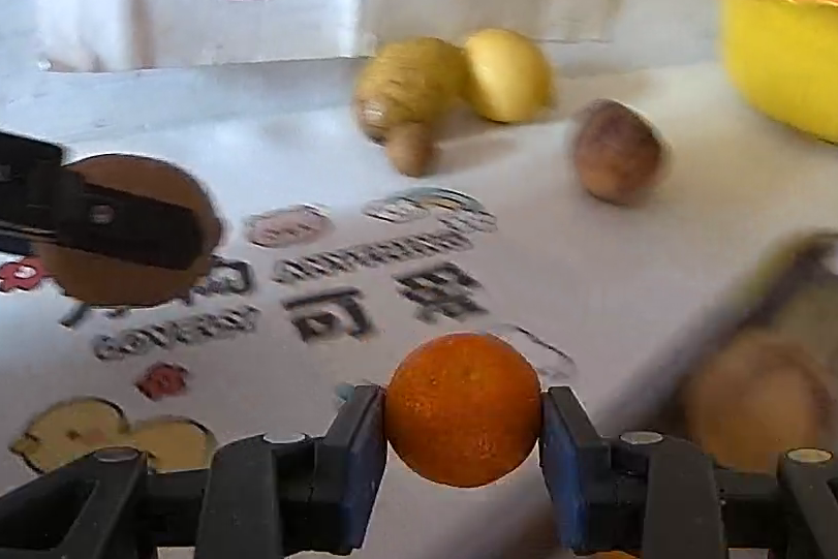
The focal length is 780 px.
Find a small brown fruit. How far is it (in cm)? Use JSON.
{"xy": [617, 146], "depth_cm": 36.0}
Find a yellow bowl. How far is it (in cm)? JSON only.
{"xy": [829, 70], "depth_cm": 40.8}
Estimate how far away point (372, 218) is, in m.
0.358
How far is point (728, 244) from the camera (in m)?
0.351
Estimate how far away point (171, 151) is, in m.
0.406
